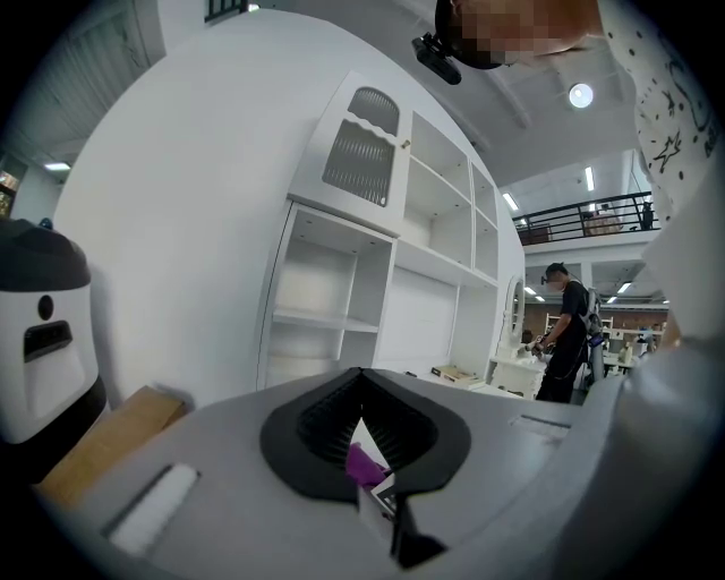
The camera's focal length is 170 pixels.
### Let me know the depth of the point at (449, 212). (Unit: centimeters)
74.4 centimeters

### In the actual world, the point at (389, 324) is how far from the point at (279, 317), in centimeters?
51.5 centimeters

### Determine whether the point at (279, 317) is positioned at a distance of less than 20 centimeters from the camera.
No

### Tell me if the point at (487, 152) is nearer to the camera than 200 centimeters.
No

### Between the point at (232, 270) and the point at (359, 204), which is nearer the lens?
The point at (359, 204)

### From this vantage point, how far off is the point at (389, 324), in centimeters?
73.5 centimeters

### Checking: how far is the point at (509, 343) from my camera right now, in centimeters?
132.4 centimeters

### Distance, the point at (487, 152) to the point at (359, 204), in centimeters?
585.9 centimeters

